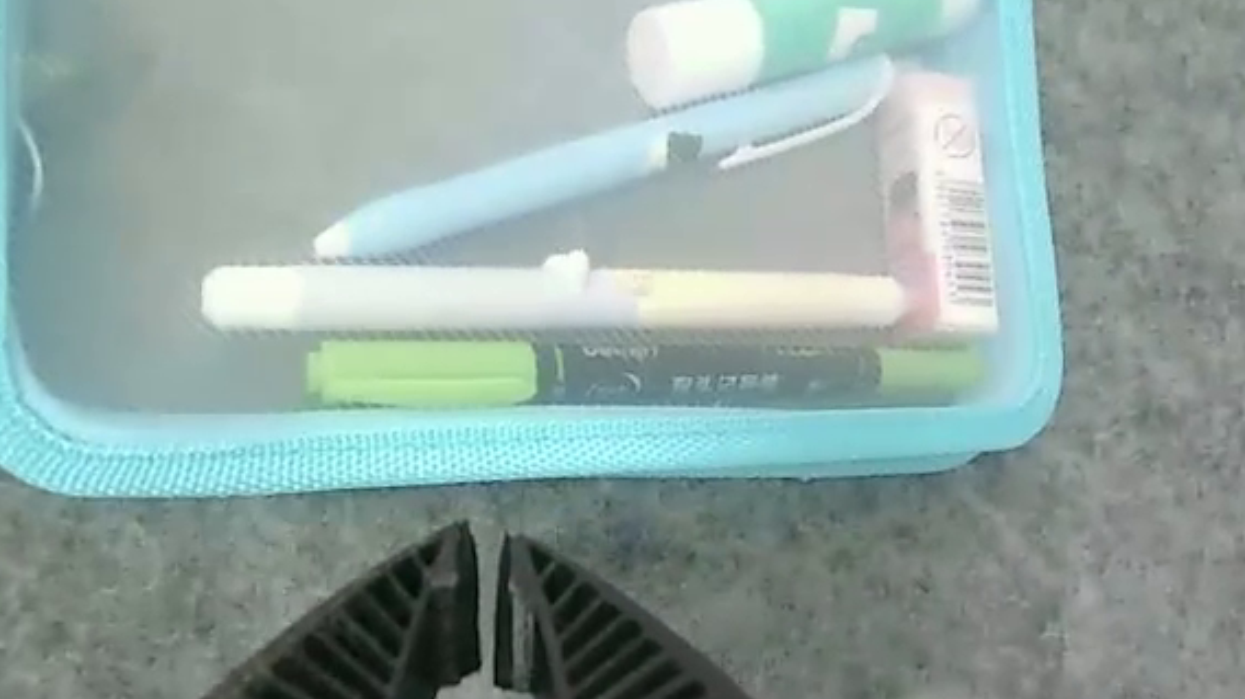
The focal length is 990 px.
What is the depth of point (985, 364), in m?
0.219
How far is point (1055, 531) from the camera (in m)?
0.218
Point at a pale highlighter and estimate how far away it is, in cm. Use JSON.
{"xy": [546, 292], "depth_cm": 19.2}
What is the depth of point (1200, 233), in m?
0.247
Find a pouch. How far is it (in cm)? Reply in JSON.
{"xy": [391, 139], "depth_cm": 20.1}
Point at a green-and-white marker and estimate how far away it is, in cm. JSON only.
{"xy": [809, 20], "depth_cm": 22.2}
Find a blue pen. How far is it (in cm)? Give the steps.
Position in the image: (612, 161)
Edge pixels: (597, 132), (613, 188)
Apparent size = sqrt((613 - 597)^2 + (188 - 132)^2) = 58 px
Real size ≈ 1.3 cm
Depth = focal length * real size / apparent size = 990 * 1.3 / 58 = 22.2 cm
